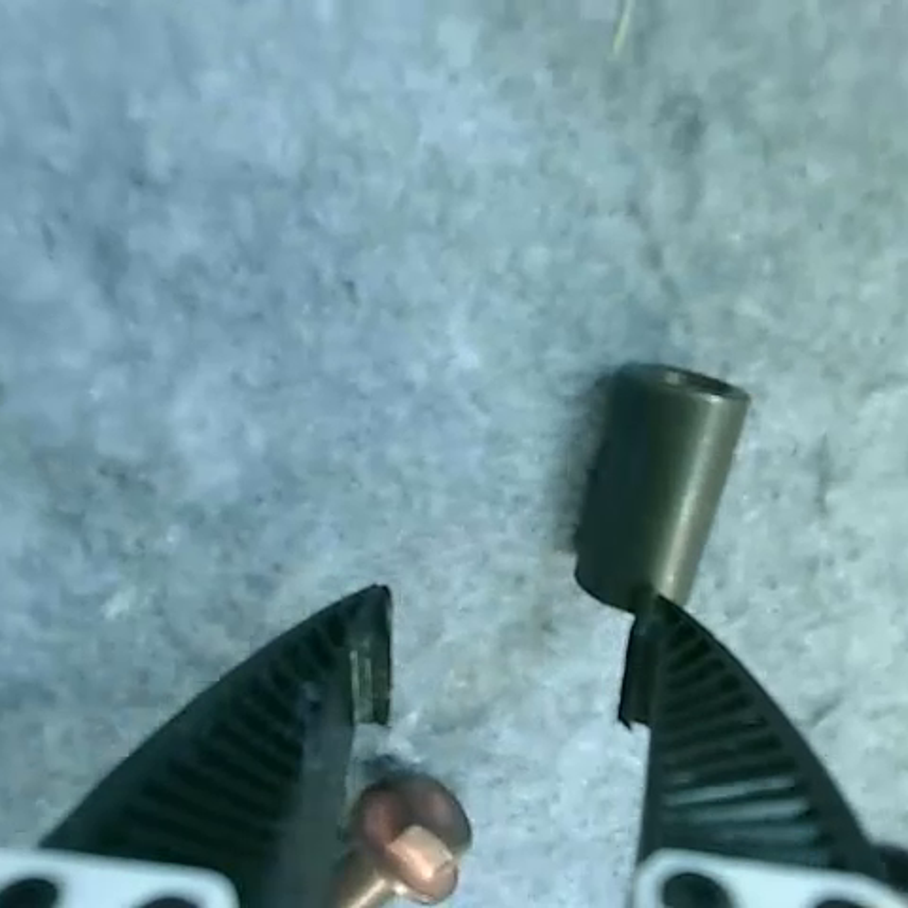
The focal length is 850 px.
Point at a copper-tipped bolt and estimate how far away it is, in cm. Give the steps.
Location: (413, 837)
Opposite edges: (353, 835), (458, 858)
Apparent span = √((458 − 353)² + (858 − 835)²) = 107 px
True span ≈ 1.7 cm
Depth = focal length × true span ÷ apparent span = 850 × 1.7 ÷ 107 = 13.5 cm
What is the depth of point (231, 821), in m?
0.081
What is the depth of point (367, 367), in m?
0.114
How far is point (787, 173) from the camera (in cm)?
11.4
